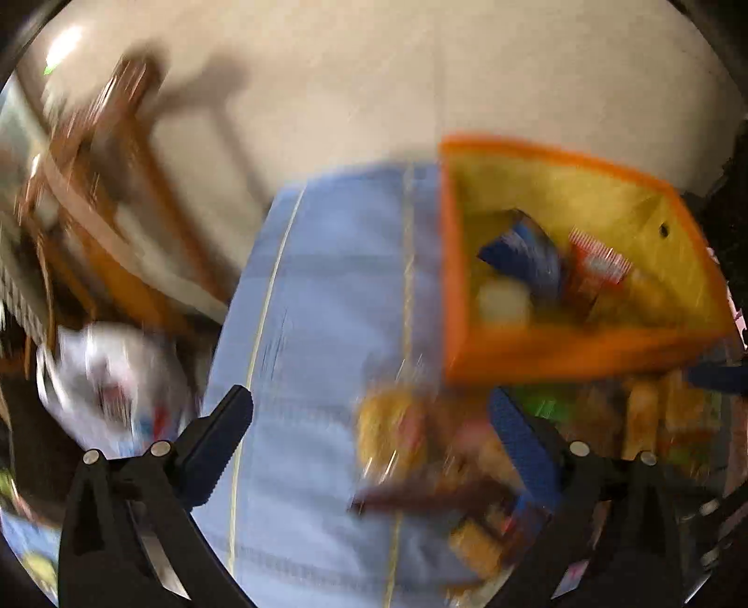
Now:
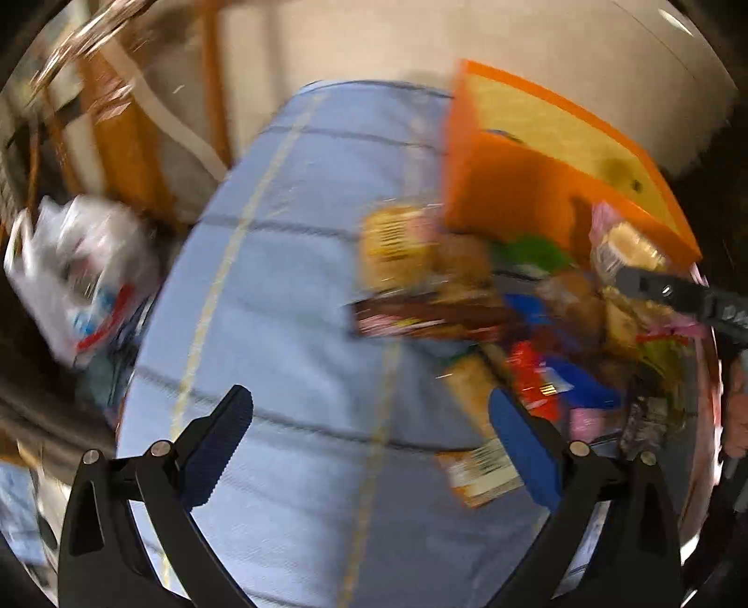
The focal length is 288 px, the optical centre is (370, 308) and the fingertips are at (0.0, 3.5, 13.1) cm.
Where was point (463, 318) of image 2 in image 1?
[460, 495]
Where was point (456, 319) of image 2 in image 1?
[452, 498]
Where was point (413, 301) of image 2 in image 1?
[412, 486]
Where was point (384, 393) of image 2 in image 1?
[390, 553]
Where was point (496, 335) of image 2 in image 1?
[493, 502]
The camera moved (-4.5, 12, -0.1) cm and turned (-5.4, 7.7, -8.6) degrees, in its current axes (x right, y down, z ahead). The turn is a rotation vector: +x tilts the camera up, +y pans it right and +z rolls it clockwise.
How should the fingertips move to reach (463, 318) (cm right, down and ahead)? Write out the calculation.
In image 1: (460, 495)
Lens distortion: too large to triangulate
Depth by eye ≈ 19.7 cm
Right of the camera ≈ 6.6 cm
Down from the camera ≈ 0.7 cm
From the fingertips = (right, down, depth) − fingertips = (6.6, 0.7, 19.7) − (0.0, 3.5, 13.1) = (6.6, -2.8, 6.6) cm
Between the fingers? no
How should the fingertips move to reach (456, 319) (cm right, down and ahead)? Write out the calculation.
In image 1: (452, 498)
Lens distortion: too large to triangulate
Depth by eye ≈ 19.7 cm
Right of the camera = (x − centre x) × depth ÷ focal length = (456 − 370) × 19.7 ÷ 288 = 5.9 cm
Down from the camera = (y − centre y) × depth ÷ focal length = (319 − 308) × 19.7 ÷ 288 = 0.8 cm
From the fingertips = (right, down, depth) − fingertips = (5.9, 0.8, 19.7) − (0.0, 3.5, 13.1) = (5.9, -2.7, 6.6) cm
Between the fingers? no
